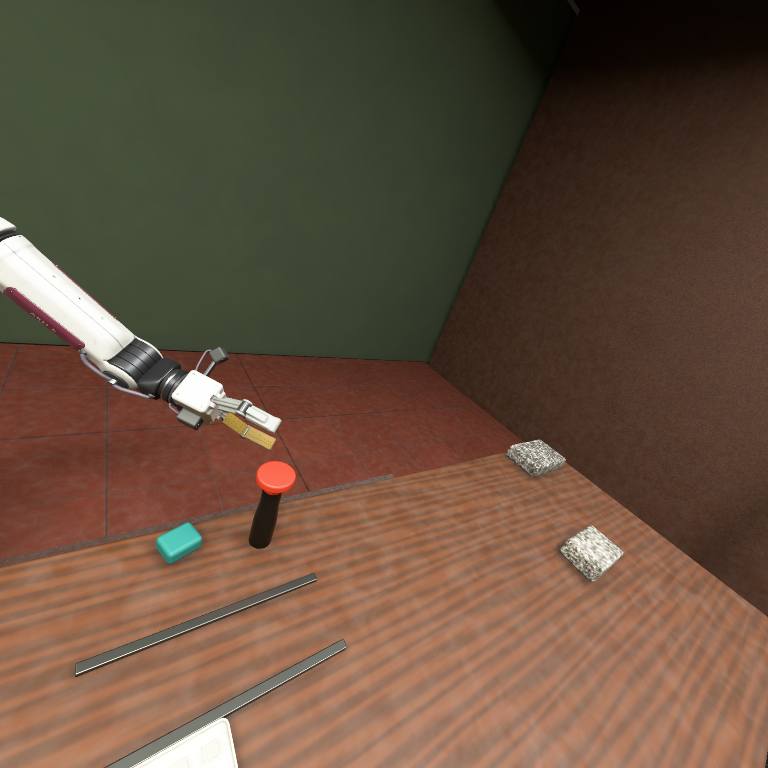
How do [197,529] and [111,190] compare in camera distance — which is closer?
[197,529]

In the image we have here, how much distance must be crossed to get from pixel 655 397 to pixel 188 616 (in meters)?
3.153

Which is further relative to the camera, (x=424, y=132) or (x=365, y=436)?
(x=424, y=132)

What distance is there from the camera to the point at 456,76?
2868 millimetres

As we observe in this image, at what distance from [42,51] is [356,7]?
1.826 meters

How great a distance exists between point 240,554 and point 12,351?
8.628 feet

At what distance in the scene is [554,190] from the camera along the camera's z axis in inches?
125.83

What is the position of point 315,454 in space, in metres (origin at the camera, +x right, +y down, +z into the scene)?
(-0.449, 0.463, 2.267)

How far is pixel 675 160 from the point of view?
2512mm

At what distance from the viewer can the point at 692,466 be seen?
245.0 cm

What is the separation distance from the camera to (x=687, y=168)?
2460mm

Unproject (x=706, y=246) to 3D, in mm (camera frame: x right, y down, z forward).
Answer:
(2225, -949, 2384)

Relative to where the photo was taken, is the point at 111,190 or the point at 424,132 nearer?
the point at 111,190

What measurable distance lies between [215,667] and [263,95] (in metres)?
2.961

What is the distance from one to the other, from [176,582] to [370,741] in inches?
14.87

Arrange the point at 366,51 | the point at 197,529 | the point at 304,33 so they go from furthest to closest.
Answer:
the point at 366,51 > the point at 304,33 > the point at 197,529

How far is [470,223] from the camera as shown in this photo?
377.0 cm

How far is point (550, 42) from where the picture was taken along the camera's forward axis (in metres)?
3.155

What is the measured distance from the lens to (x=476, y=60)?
288.6 cm

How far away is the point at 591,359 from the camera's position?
9.713 ft

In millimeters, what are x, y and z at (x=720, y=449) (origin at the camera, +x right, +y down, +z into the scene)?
(2276, 443, 2337)

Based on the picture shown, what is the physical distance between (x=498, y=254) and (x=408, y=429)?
2.153 m

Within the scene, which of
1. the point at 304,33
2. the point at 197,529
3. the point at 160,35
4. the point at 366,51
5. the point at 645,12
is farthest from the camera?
the point at 645,12
